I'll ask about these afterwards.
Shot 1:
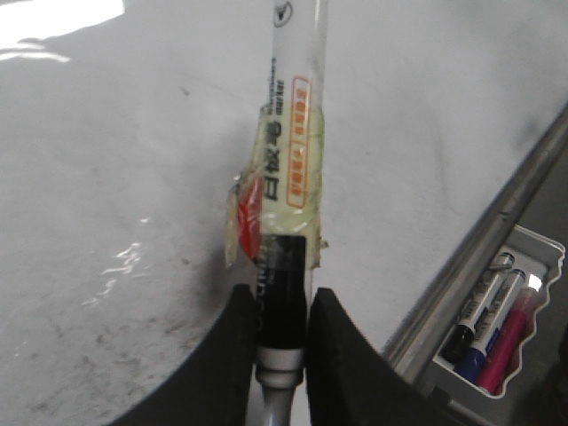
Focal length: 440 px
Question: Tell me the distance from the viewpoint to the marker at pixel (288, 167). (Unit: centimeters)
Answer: About 11.0 cm

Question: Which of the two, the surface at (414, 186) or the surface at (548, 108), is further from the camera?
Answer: The surface at (548, 108)

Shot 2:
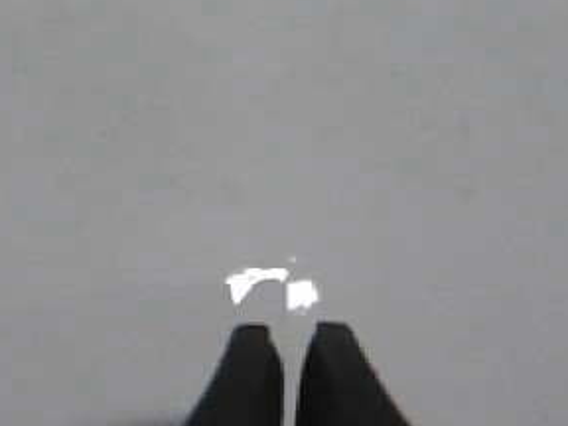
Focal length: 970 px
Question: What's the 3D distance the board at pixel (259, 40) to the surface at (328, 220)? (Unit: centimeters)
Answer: About 3.1 cm

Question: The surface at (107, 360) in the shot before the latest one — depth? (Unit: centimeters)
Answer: About 12.6 cm

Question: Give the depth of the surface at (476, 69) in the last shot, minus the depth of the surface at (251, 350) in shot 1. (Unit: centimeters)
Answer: 6.9 cm

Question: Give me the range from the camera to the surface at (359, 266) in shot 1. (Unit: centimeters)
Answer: About 18.9 cm

